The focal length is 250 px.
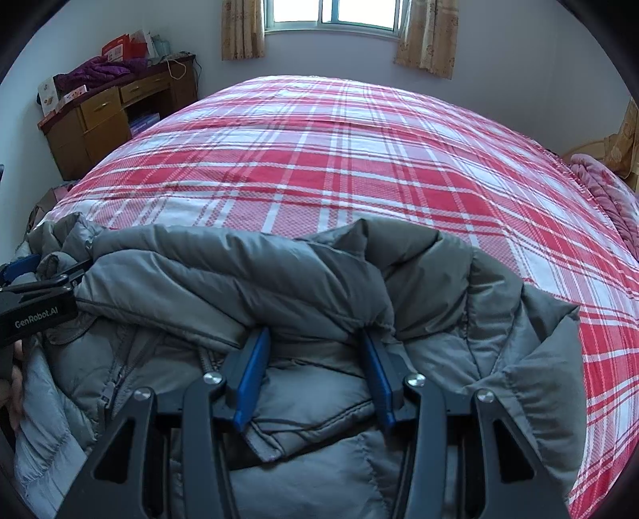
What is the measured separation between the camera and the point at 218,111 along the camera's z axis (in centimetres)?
37.2

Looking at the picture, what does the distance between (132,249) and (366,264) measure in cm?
13.6

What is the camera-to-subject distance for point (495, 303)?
0.110m

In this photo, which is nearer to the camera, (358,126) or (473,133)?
(358,126)

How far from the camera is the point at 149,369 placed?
0.097 metres

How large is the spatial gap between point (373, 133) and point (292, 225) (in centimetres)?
23.2

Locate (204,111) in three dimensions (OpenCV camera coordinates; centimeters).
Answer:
(-22.4, -33.7, 39.2)

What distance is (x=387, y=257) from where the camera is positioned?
120 millimetres

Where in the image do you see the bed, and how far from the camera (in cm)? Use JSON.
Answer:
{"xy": [340, 159], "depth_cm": 22.9}

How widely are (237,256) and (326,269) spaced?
4.2cm

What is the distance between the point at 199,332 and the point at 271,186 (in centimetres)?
13.4

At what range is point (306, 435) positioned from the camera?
0.261 ft

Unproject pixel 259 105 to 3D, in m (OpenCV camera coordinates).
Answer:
(-0.103, -0.329, 0.392)

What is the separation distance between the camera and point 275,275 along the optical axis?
4.26 inches

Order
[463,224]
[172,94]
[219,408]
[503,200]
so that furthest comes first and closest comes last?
[172,94]
[503,200]
[463,224]
[219,408]

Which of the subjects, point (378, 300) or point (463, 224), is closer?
point (378, 300)

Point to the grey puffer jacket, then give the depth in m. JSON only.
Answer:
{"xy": [279, 279], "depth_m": 0.108}

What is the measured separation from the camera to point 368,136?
0.283 m

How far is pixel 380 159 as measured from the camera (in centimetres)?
23.7
